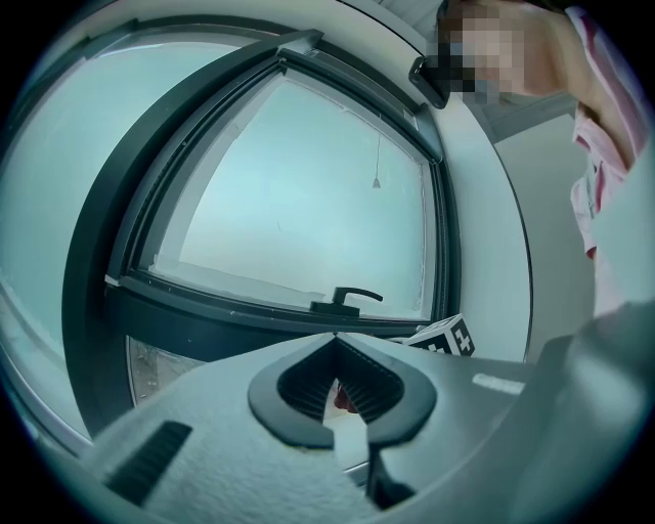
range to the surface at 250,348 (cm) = 20.8
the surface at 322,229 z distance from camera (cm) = 36.7
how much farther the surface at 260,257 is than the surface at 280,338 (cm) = 6.3
